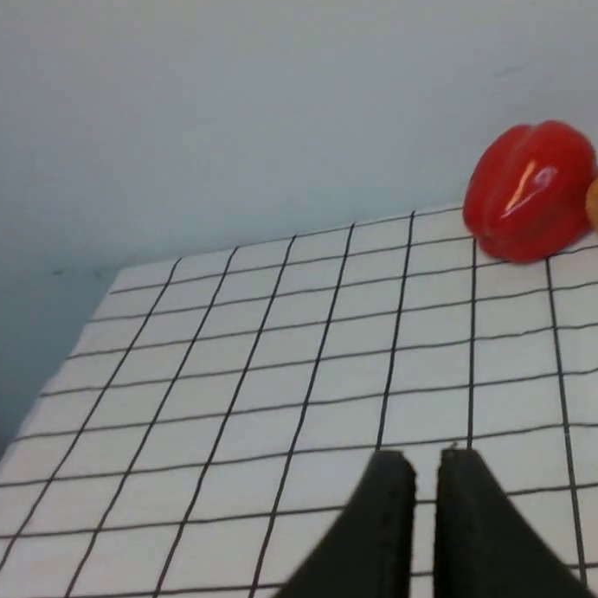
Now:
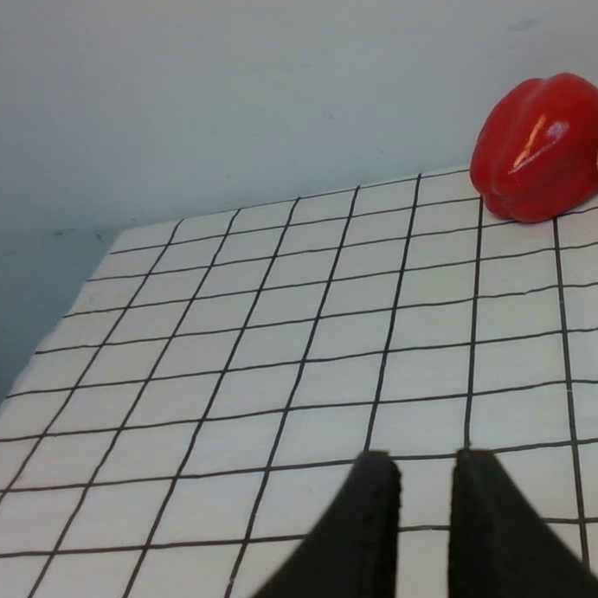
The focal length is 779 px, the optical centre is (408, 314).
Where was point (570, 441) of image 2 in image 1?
[569, 486]
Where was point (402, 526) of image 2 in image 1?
[411, 568]
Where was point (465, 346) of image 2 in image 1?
[463, 389]
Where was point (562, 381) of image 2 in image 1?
[559, 424]
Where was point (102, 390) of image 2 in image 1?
[108, 434]
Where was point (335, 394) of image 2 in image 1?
[338, 437]
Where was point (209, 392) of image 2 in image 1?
[214, 435]
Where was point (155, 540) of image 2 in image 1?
[164, 586]
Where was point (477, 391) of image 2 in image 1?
[477, 434]
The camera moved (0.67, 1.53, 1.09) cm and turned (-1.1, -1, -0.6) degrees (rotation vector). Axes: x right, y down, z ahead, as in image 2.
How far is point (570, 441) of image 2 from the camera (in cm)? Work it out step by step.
Match in image 1: (569, 486)
Lens distortion: small
Corrected for the turn = (569, 486) rotated by (1.1, 1, 0.6) degrees = (581, 473)
Shift in y = 473 - 441 = 32 px
Pixels from centre = 473 - 314 = 159 px
Depth = (focal length · move down - pixels from centre · move ahead) / shift = (779 · 1.53 - 159 · 1.09) / 32 = (1191.87 - 173.31) / 32 = 1018.56 / 32 = 31.8 cm
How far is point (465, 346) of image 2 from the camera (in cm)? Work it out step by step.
Match in image 1: (463, 389)
Lens distortion: small
Corrected for the turn = (463, 389) rotated by (1.1, 1, 0.6) degrees = (476, 375)
Shift in y = 375 - 346 = 29 px
Pixels from centre = 375 - 314 = 61 px
Depth = (focal length · move down - pixels from centre · move ahead) / shift = (779 · 1.53 - 61 · 1.09) / 29 = (1191.87 - 66.49) / 29 = 1125.38 / 29 = 38.8 cm
